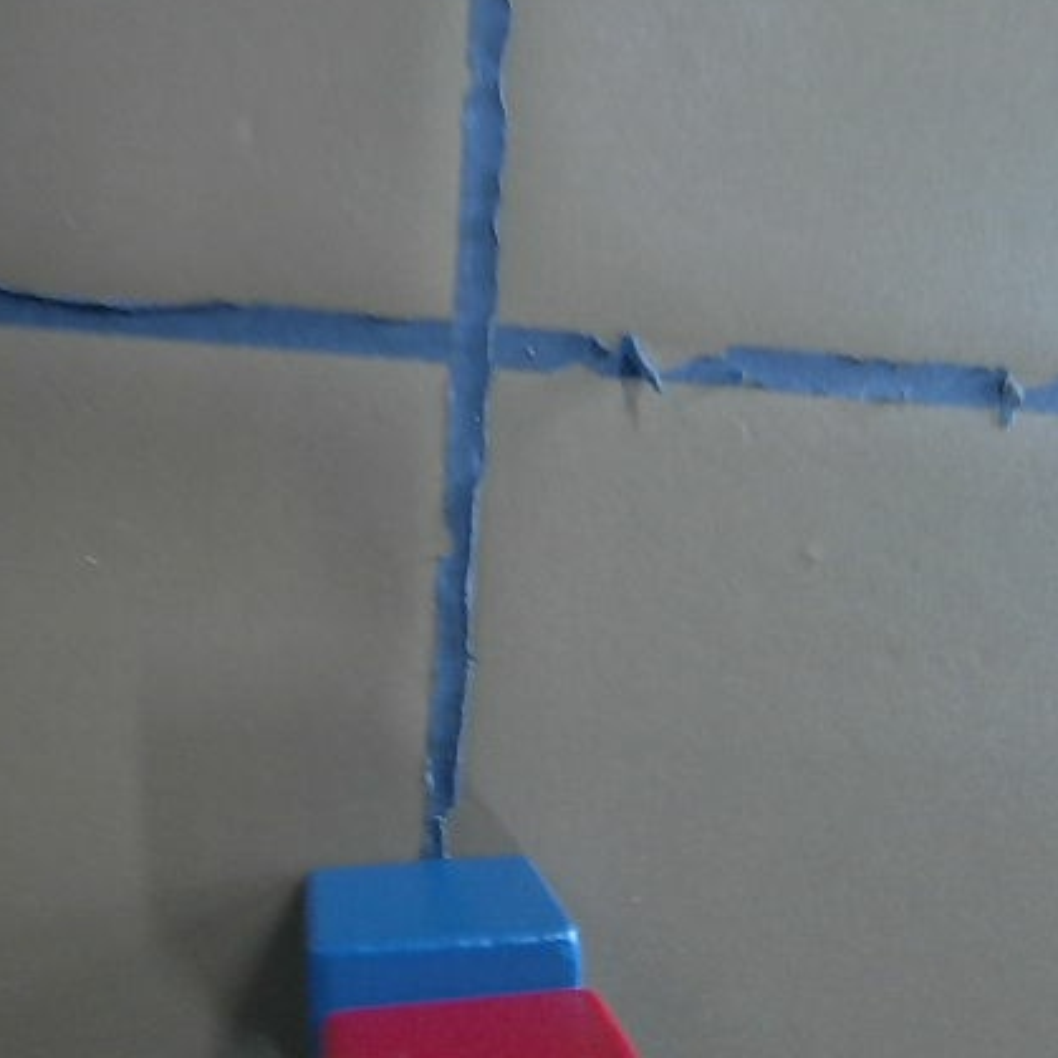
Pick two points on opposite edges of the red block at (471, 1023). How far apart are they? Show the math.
True size ≈ 4.9 cm
Edge pixels: (326, 1023), (617, 1023)
Apparent size = 617 - 326 = 291 px
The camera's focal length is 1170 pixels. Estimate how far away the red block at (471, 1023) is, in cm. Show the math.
Distance = focal length · true size / apparent size = 1170 · 4.9 / 291 = 19.7 cm
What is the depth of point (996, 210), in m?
0.278
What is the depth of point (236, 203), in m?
0.265
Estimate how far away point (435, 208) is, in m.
0.268
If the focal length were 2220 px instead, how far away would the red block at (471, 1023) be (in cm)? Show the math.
Distance = focal length · true size / apparent size = 2220 · 4.9 / 291 = 37.4 cm
